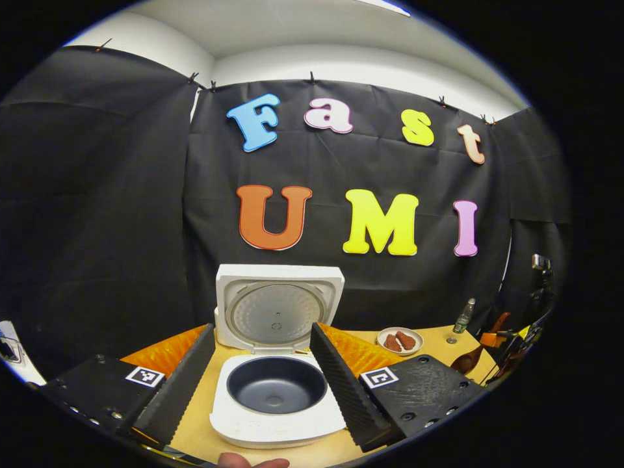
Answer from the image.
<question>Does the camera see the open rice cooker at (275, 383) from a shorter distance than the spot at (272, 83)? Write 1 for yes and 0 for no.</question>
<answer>1</answer>
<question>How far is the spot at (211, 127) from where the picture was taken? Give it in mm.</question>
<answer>Looks like 787 mm.</answer>
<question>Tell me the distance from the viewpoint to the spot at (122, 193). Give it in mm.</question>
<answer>475 mm or so.</answer>
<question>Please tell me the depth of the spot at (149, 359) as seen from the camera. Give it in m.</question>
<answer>The depth is 0.064 m.</answer>
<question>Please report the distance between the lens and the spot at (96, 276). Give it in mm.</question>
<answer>About 379 mm from the camera.</answer>
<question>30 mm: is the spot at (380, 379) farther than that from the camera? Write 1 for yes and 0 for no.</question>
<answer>1</answer>
